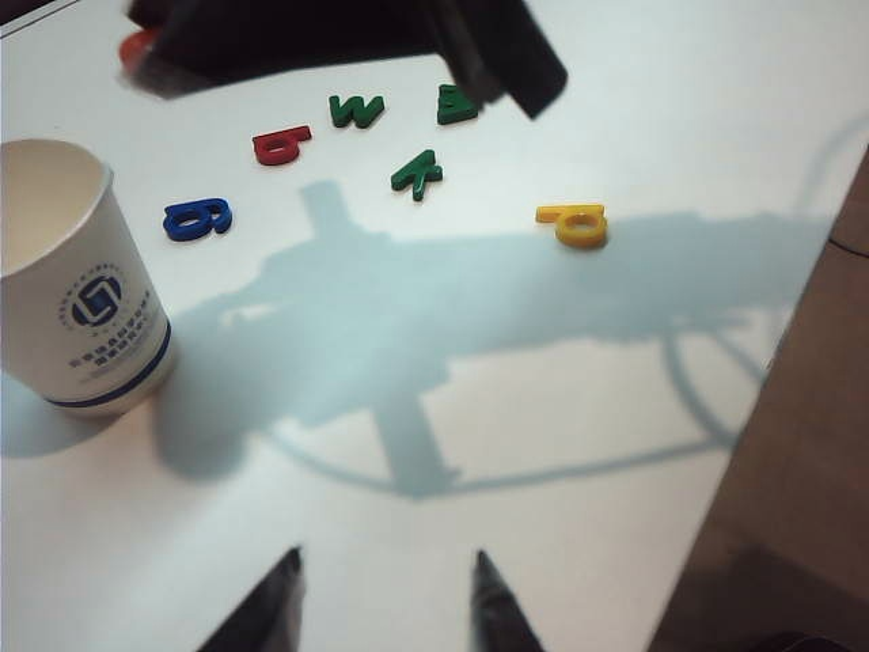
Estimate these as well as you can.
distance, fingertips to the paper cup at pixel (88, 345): 6.3 inches
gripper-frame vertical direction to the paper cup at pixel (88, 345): down
